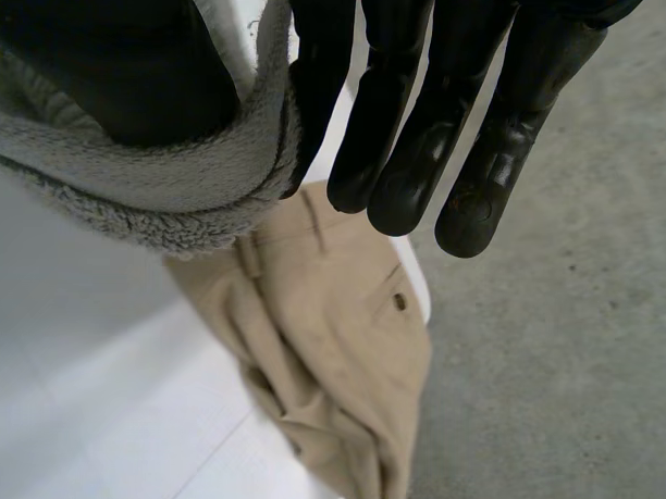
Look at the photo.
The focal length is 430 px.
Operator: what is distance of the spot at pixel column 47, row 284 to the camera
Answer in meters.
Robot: about 0.192 meters
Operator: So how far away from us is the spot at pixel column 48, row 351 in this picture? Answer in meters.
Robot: about 0.186 meters
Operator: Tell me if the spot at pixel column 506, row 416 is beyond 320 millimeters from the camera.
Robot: yes
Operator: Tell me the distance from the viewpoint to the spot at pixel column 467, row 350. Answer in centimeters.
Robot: about 70.7 centimeters
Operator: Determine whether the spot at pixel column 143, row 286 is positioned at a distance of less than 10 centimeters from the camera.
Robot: no
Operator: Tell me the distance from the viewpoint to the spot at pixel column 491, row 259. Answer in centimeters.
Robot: about 64.1 centimeters
